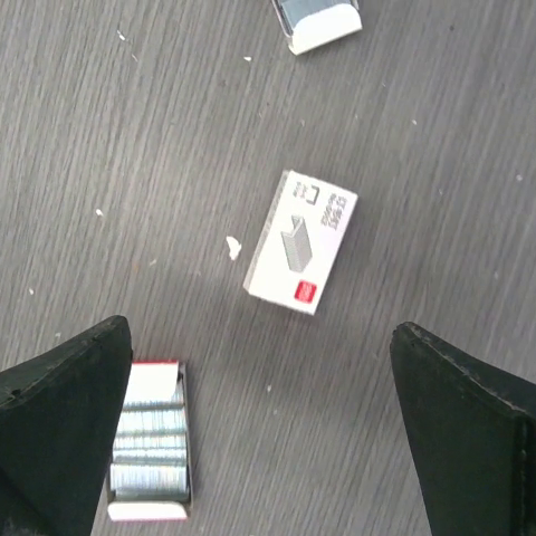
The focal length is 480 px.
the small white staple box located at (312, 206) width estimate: 3.2 cm
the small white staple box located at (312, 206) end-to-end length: 5.4 cm
